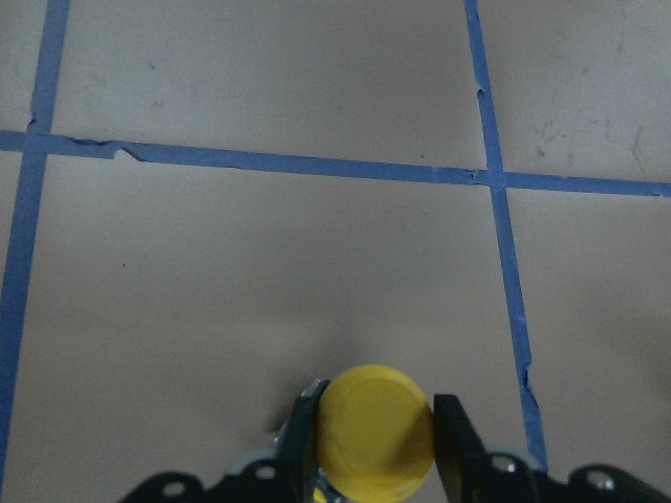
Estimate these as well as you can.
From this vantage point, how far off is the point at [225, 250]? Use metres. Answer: 0.232
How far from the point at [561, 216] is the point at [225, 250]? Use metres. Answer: 0.192
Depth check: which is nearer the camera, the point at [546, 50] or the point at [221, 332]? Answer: point at [221, 332]
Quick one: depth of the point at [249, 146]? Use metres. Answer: 0.252
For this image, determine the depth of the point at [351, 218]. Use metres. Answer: 0.252
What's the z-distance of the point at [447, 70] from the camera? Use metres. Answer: 0.296
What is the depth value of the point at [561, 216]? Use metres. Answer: 0.283
